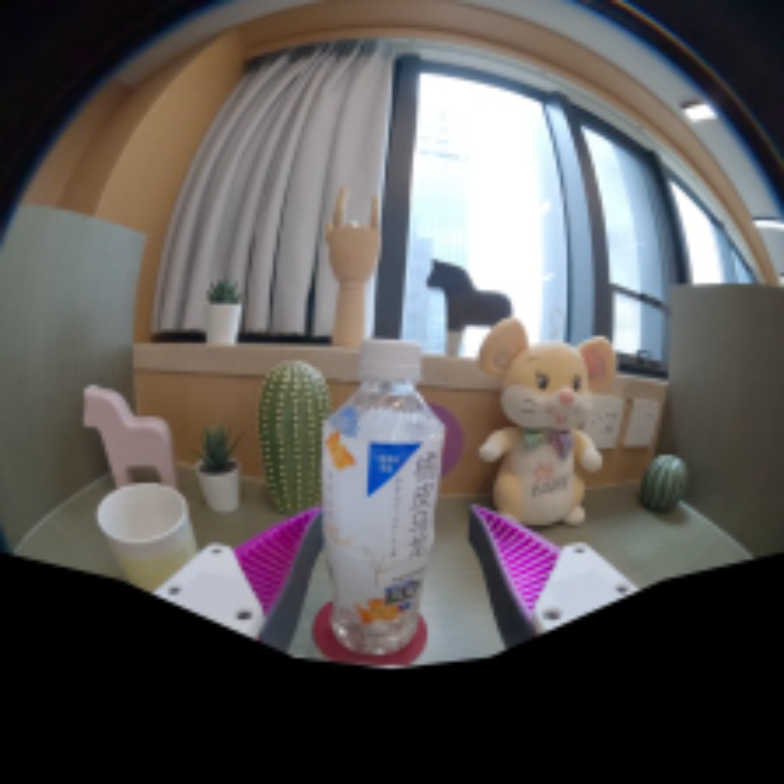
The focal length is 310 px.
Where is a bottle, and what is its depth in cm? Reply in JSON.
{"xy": [383, 449], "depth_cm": 12.7}
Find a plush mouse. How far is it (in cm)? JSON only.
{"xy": [547, 386], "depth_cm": 31.4}
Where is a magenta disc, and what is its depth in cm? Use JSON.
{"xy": [323, 638], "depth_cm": 16.8}
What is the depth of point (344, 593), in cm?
14.9
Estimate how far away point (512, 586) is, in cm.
7.9
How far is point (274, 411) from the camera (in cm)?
31.4
